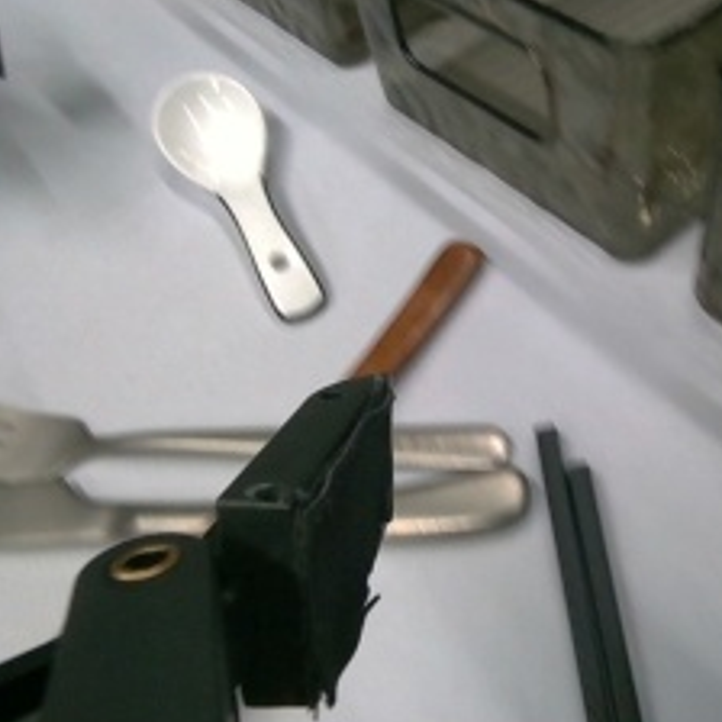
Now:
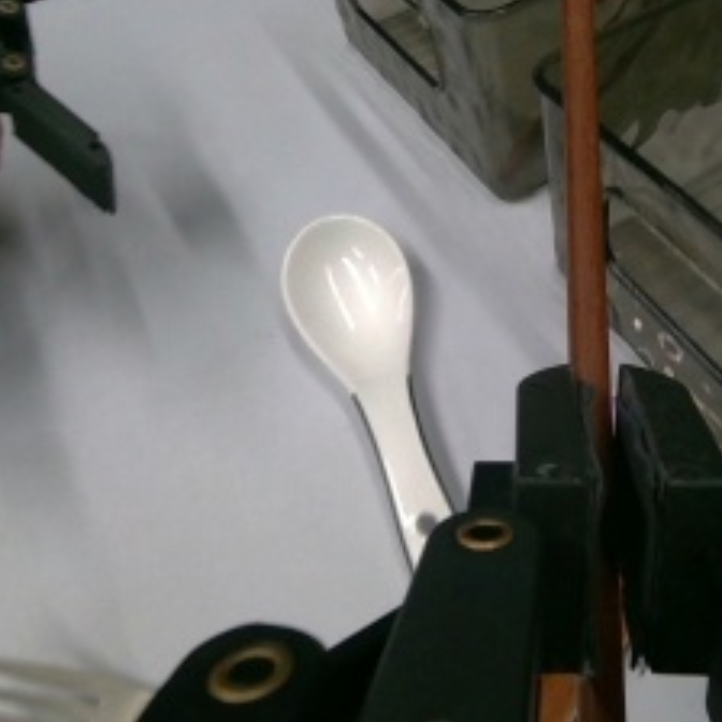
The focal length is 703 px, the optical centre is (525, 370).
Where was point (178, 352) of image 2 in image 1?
[71, 201]
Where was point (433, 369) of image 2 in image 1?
[287, 180]
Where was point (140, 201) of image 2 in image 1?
[29, 102]
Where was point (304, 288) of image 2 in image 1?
[171, 127]
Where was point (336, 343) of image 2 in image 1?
[203, 167]
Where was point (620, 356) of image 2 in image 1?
[438, 151]
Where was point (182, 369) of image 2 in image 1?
[75, 211]
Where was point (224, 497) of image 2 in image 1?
[114, 288]
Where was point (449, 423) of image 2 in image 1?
[301, 213]
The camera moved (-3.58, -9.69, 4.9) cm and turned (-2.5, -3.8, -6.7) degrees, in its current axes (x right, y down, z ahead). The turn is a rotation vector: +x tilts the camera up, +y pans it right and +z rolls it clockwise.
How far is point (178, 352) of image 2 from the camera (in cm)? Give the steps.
Match in image 1: (71, 201)
Lens distortion: small
With the camera's turn undone = (71, 201) rotated by (2.5, 3.8, 6.7) degrees = (153, 127)
Parallax in y = 127 - 352 = -225 px
Pixels from centre = 127 - 370 = -243 px
Depth = (focal length * move down - pixels from centre * move ahead) / parallax = (703 * (-9.69) - (-243) * 4.9) / (-225) = (-6812.07 - (-1190.7)) / (-225) = -5621.37 / (-225) = 25.0 cm
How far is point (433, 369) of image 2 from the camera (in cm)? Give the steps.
Match in image 1: (287, 180)
Lens distortion: small
With the camera's turn undone = (287, 180) rotated by (2.5, 3.8, 6.7) degrees = (360, 127)
Parallax in y = 127 - 369 = -242 px
Pixels from centre = 127 - 370 = -243 px
Depth = (focal length * move down - pixels from centre * move ahead) / parallax = (703 * (-9.69) - (-243) * 4.9) / (-242) = (-6812.07 - (-1190.7)) / (-242) = -5621.37 / (-242) = 23.2 cm
